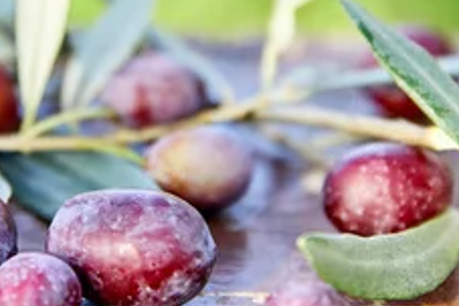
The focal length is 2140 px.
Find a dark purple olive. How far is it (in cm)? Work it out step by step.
Position in the image: (134, 248)
Edges: (51, 225), (213, 268)
Apparent size = √((213 − 51)² + (268 − 225)²) = 168 px
Physical size ≈ 2.4 cm
Depth = focal length × physical size ÷ apparent size = 2140 × 2.4 ÷ 168 = 30.6 cm
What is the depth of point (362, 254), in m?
0.302
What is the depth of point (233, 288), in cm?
33.0
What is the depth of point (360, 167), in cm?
33.5
